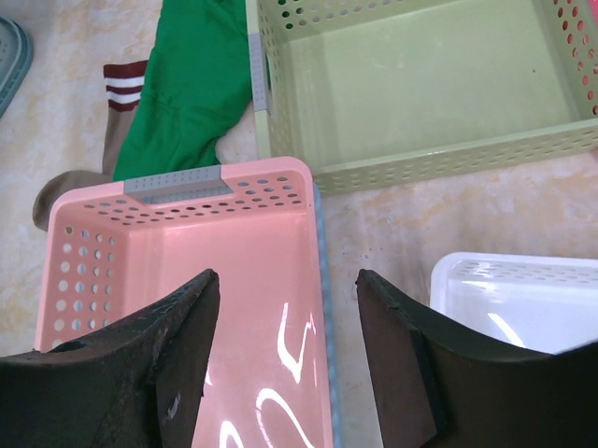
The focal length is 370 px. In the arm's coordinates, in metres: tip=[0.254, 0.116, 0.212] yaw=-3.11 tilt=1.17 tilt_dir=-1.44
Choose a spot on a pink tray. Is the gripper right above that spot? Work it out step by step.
Pink tray: at (127, 240)
Where the gripper would land: (322, 297)
Offset right in the image ≈ -0.201 m
Offset up in the image ≈ 0.065 m
Image right, in the arm's axes = (cos(yaw), sin(yaw)) = (cos(-3.11), sin(-3.11)) = (-1.000, -0.032)
Image up, in the arm's axes = (-sin(yaw), cos(yaw)) = (0.032, -1.000)
Move = offset right · image right + offset up · image up = -0.201 · (-1.000, -0.032) + 0.065 · (0.032, -1.000) = (0.203, -0.059) m
New position = tip + move = (0.254, 0.116) + (0.203, -0.059) = (0.457, 0.057) m
Length of the move = √(0.203² + (-0.059)²) = 0.211 m
Lined up (within 0.02 m)? 0.211 ≥ 0.02, so no
